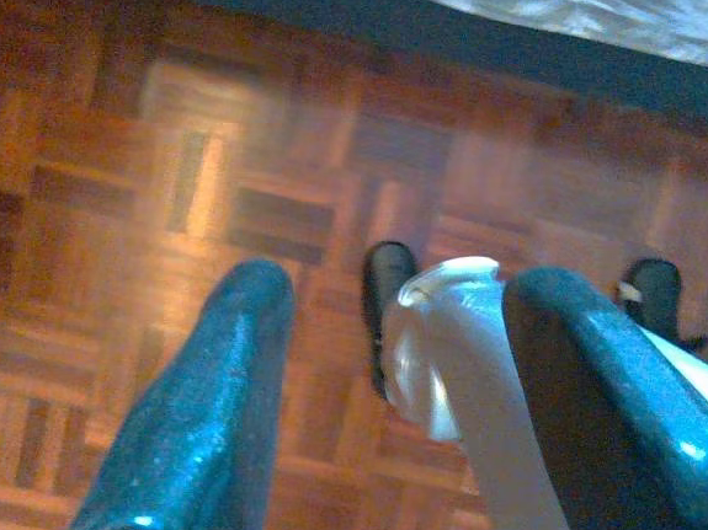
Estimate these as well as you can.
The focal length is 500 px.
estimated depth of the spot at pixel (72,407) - 677 millimetres.
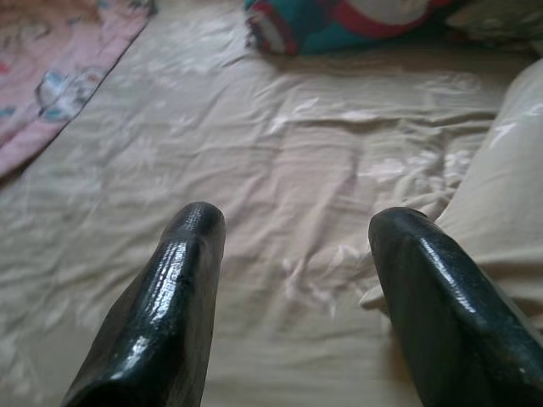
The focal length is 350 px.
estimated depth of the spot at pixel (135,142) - 628 millimetres.
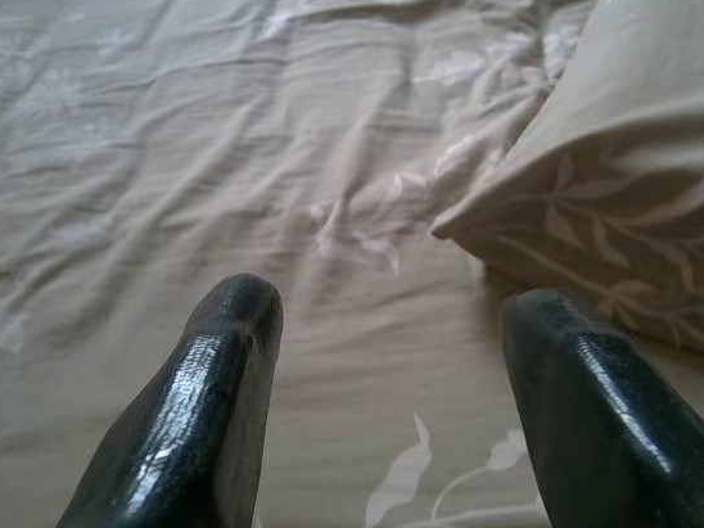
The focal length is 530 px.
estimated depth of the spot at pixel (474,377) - 323 millimetres.
